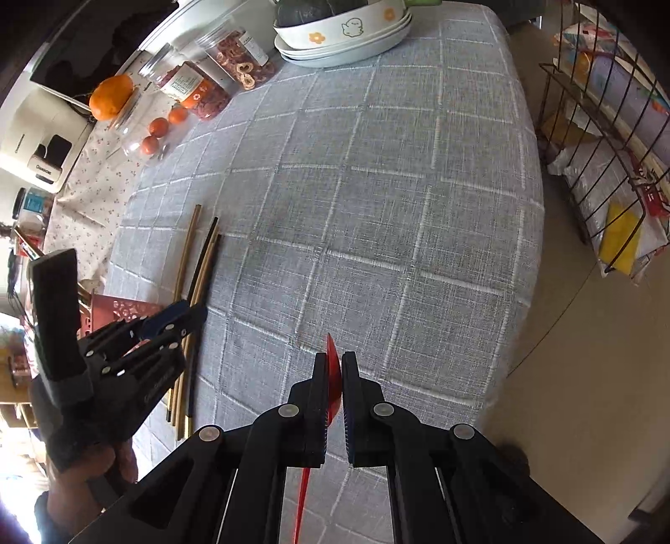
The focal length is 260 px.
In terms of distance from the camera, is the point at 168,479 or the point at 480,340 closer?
the point at 168,479

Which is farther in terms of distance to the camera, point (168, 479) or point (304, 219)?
point (304, 219)

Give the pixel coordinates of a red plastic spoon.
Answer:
(332, 372)

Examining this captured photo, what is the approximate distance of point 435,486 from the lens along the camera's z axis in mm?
45

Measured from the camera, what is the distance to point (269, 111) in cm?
23.4

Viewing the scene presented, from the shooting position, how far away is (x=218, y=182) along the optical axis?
0.245 meters

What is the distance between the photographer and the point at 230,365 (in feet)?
0.688

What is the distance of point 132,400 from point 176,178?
1.029ft

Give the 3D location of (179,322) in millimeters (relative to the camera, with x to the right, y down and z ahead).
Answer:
(-122, 22, 172)

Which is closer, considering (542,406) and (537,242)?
(537,242)

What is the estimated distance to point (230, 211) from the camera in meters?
0.231

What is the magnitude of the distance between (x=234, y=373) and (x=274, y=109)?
0.282 metres

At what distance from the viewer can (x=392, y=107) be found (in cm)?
18.0

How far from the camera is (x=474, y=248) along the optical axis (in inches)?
5.88

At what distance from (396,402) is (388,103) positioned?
244mm

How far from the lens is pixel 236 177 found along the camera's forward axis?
0.770 ft

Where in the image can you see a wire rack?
[606,138]

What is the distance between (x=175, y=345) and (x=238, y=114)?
29.2cm

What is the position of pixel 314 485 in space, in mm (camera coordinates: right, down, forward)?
(-18, 156, 169)
